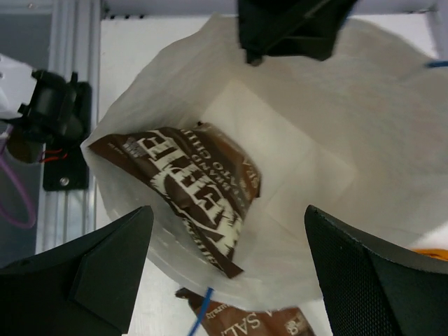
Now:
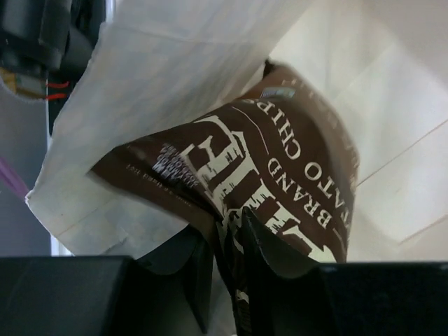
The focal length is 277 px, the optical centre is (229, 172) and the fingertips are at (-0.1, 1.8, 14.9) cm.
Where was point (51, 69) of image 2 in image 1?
[57, 136]
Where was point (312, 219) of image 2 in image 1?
[220, 184]
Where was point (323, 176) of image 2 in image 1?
[223, 169]
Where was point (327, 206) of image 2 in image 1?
[227, 182]
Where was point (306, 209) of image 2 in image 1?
[217, 179]
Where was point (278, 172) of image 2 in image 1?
[200, 161]
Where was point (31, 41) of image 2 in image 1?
[51, 118]
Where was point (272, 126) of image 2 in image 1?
[188, 140]
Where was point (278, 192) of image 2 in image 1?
[201, 169]
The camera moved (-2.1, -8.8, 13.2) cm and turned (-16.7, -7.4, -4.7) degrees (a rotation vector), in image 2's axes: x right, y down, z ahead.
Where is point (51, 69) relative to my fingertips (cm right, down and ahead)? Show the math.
Match in image 1: (57, 136)
Lens distortion: small
With the camera's turn undone = (57, 136) rotated by (16.7, 7.4, 4.7) degrees = (97, 41)
Shift in x = 97 − 51 = 46 px
Pixels from centre = 97 − 229 = -132 px
Depth = (focal length × move right − pixels from centre × move ahead) ÷ shift = (277 × (-2.1) − (-132) × 13.2) ÷ 46 = (-581.7 − (-1742.4)) ÷ 46 = 1160.7 ÷ 46 = 25.2 cm
Right of the camera ≈ -16.5 cm
Down from the camera ≈ -9.5 cm
Offset = (right, down, depth) − fingertips = (-16.5, -9.5, 25.2) − (-0.1, 1.8, 14.9) = (-16.4, -11.3, 10.3) cm
Between the fingers? no
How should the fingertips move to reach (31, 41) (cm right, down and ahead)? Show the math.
Match in image 1: (51, 118)
Lens distortion: small
With the camera's turn undone = (51, 118) rotated by (16.7, 7.4, 4.7) degrees = (90, 20)
Shift in x = 90 − 31 = 59 px
Pixels from centre = 90 − 229 = -139 px
Depth = (focal length × move right − pixels from centre × move ahead) ÷ shift = (277 × (-2.1) − (-139) × 13.2) ÷ 59 = (-581.7 − (-1834.8)) ÷ 59 = 1253.1 ÷ 59 = 21.2 cm
Right of the camera ≈ -15.5 cm
Down from the camera ≈ -10.2 cm
Offset = (right, down, depth) − fingertips = (-15.5, -10.2, 21.2) − (-0.1, 1.8, 14.9) = (-15.4, -12.0, 6.3) cm
Between the fingers? no
